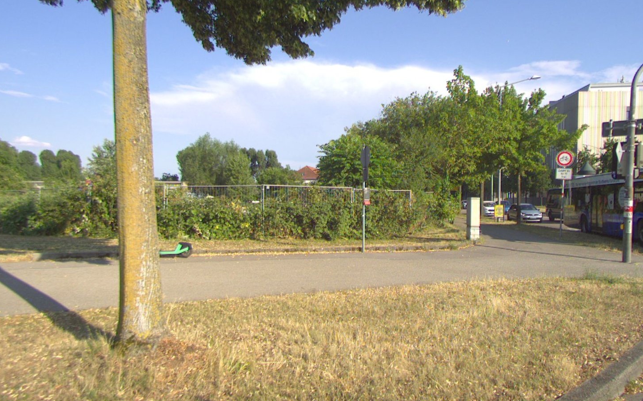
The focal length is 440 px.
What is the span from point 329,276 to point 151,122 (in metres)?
4.87

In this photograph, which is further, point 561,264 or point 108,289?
point 561,264

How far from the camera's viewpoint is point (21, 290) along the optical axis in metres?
6.38

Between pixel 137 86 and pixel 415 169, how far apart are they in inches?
755

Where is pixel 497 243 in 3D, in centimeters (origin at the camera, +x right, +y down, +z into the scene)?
(589, 139, 1456)

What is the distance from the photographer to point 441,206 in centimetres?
2459

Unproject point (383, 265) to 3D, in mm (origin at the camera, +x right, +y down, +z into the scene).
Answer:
(1331, 1341, 9418)

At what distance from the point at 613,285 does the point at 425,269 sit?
3270 millimetres

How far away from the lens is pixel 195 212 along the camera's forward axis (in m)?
15.3

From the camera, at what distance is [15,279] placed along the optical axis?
714 cm

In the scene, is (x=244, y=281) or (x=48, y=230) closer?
(x=244, y=281)

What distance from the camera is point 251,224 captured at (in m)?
15.9

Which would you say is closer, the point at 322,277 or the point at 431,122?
the point at 322,277

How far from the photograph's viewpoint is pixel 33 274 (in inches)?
294

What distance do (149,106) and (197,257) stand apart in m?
6.30

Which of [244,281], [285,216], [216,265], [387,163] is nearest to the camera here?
[244,281]

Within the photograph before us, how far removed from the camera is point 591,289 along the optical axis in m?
7.05

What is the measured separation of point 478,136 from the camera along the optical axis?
2594 cm

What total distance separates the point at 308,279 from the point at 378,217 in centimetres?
1055

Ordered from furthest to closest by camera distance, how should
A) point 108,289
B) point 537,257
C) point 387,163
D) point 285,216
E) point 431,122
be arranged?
1. point 431,122
2. point 387,163
3. point 285,216
4. point 537,257
5. point 108,289

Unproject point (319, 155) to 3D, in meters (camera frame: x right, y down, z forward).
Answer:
(-0.07, -1.94, 19.97)

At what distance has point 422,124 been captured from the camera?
82.5 feet

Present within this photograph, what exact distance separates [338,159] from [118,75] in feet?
53.2
